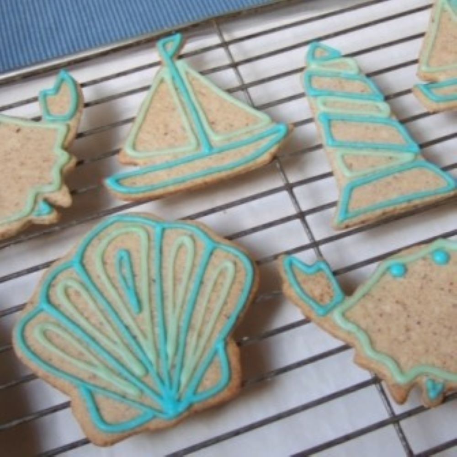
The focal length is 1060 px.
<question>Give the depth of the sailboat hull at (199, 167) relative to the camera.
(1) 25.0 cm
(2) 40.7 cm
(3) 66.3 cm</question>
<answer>(2)</answer>
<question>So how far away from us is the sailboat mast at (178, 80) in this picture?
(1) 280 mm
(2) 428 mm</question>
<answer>(2)</answer>
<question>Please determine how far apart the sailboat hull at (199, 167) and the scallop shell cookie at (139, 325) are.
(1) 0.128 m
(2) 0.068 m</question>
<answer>(2)</answer>
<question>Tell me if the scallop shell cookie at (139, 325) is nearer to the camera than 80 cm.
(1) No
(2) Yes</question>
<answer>(2)</answer>
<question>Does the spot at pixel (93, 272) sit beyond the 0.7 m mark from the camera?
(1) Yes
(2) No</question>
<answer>(2)</answer>
